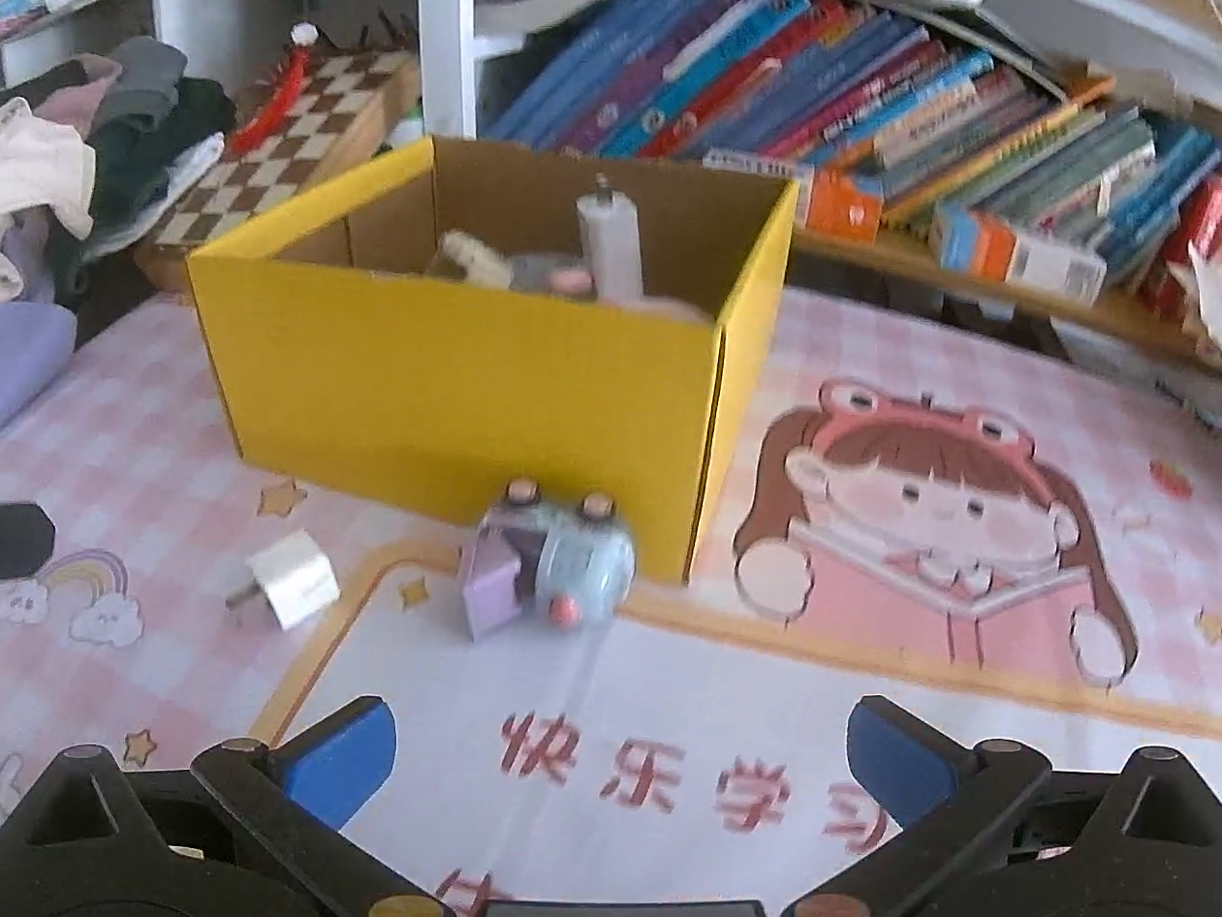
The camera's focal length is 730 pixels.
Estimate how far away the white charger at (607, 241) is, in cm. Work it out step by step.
Actual size ~ 3.1 cm
Endpoints: (581, 245), (640, 237)
Apparent size = sqrt((640 - 581)**2 + (245 - 237)**2) = 60 px
Depth = focal length * actual size / apparent size = 730 * 3.1 / 60 = 37.7 cm
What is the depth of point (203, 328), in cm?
28.9
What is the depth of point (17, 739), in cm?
21.6
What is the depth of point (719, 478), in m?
0.306
